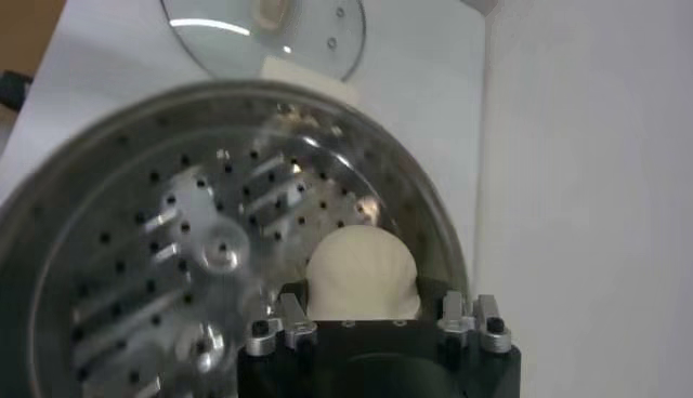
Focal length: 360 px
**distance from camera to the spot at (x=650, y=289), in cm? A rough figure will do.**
36

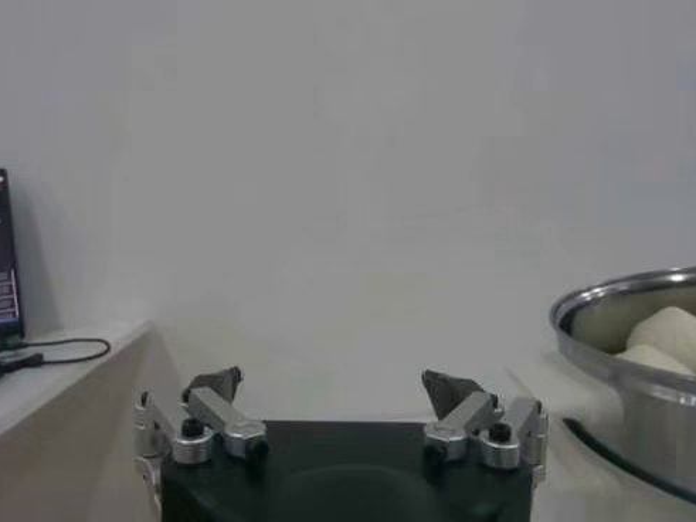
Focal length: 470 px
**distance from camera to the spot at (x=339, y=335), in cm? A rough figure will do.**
70

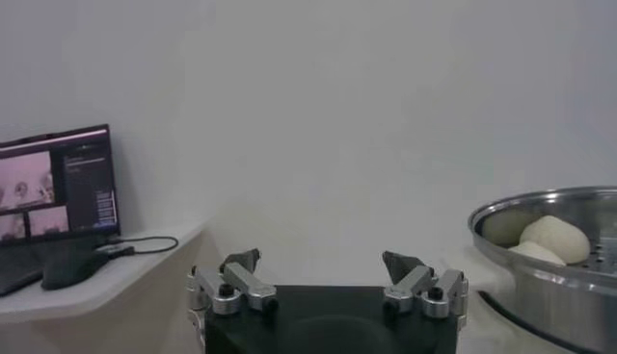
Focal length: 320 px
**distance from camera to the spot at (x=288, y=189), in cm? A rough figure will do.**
71

